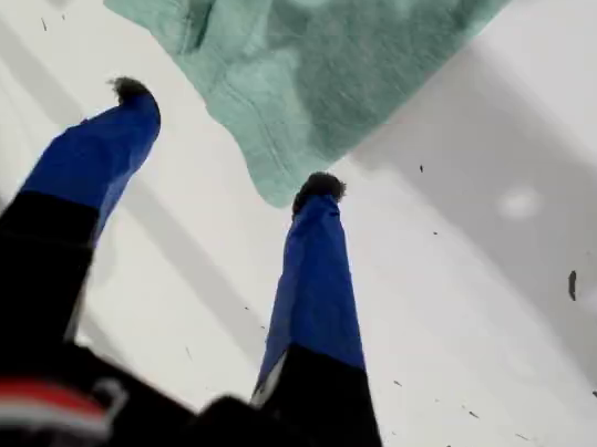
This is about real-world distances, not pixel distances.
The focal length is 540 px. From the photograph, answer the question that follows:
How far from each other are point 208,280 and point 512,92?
0.588 feet

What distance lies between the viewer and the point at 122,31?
0.790ft

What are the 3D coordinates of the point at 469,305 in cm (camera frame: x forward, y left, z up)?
(21.4, -6.7, -3.3)

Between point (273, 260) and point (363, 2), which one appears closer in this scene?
point (363, 2)

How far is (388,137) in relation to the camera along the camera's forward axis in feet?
0.652

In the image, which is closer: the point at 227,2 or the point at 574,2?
the point at 574,2

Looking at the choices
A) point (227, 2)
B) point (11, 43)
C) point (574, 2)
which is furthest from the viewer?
point (11, 43)

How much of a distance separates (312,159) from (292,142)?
0.036 ft

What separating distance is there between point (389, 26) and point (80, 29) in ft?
0.498

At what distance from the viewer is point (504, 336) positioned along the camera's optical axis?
21.3 centimetres

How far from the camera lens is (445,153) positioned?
0.625 ft

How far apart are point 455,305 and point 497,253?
0.031m

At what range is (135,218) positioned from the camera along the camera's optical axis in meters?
0.298

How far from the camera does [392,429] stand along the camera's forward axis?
269 mm

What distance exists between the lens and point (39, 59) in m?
0.280

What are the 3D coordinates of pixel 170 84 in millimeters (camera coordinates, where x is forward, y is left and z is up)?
(241, 57, 61)

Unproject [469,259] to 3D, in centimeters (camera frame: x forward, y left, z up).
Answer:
(20.5, -6.4, -1.4)

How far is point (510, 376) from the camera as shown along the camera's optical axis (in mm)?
220

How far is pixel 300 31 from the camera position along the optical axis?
7.83 inches

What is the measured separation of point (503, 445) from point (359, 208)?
12.3 cm

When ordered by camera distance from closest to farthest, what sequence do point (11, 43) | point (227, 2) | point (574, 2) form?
point (574, 2)
point (227, 2)
point (11, 43)

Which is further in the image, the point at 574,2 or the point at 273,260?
the point at 273,260

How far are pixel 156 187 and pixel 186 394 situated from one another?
150mm
